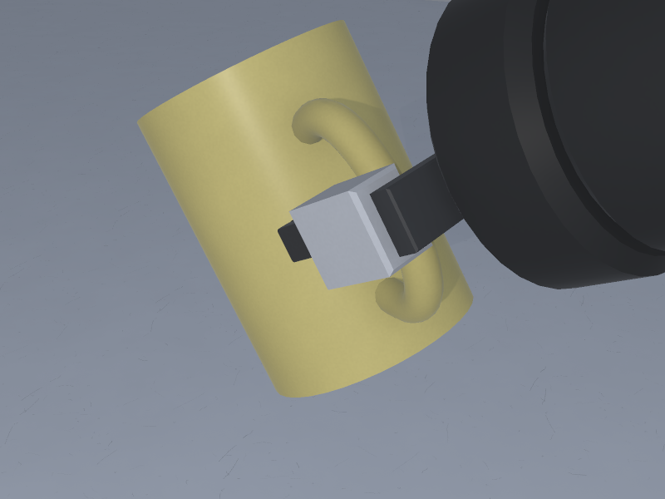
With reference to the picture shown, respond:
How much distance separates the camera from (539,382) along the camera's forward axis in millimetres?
669

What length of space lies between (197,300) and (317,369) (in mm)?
558

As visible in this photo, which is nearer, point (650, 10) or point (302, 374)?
point (650, 10)

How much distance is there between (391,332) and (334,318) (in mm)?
17

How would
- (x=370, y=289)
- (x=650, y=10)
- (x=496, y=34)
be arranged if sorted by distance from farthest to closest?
1. (x=370, y=289)
2. (x=496, y=34)
3. (x=650, y=10)

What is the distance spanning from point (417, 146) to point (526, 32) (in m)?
1.073

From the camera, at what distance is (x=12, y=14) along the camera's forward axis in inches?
90.08

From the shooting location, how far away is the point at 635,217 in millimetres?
159

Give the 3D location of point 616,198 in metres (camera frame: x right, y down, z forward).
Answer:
(0.052, -0.009, 0.157)

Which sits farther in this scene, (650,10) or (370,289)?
(370,289)

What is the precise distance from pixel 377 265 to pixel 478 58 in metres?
0.046

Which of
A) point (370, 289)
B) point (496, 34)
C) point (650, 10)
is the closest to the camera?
point (650, 10)

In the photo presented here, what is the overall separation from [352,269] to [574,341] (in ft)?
1.915

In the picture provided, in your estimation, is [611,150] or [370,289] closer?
[611,150]

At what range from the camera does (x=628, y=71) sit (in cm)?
14.4

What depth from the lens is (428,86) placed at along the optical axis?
0.578 ft

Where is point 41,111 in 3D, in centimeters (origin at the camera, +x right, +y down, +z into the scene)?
(-47.2, -22.3, 139.2)

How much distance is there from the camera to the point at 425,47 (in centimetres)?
188.9

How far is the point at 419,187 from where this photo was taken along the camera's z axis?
0.577ft

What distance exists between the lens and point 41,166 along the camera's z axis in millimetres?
1140

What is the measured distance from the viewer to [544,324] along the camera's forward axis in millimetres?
752

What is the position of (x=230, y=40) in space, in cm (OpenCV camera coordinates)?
(-23.3, -47.8, 196.2)

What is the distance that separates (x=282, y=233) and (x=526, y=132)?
0.246 ft
